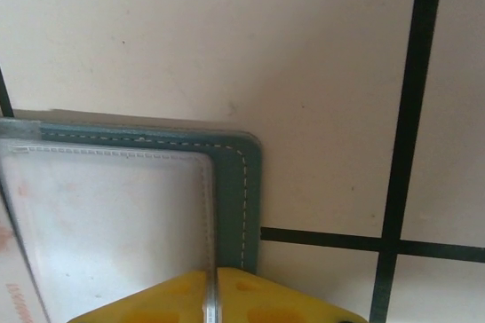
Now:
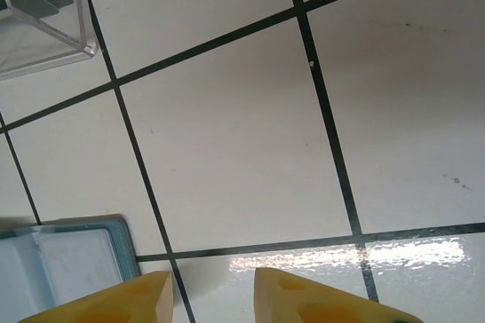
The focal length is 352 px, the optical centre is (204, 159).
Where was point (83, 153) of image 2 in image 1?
out of view
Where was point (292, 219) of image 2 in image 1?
out of view
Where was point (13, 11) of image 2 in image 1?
out of view
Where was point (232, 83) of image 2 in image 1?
out of view
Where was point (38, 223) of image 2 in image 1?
[4, 108]
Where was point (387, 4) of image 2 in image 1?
out of view
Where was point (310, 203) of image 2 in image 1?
out of view
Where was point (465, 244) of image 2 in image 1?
out of view
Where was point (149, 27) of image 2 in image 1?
out of view
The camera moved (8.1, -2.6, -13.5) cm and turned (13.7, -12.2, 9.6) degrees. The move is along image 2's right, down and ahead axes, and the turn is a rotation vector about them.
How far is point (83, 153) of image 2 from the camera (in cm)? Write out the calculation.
Same point in image 1: out of view, so can't triangulate
Depth by eye ≈ 20.8 cm
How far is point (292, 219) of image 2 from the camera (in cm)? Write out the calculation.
Same point in image 1: out of view, so can't triangulate
Depth by eye ≈ 16.3 cm
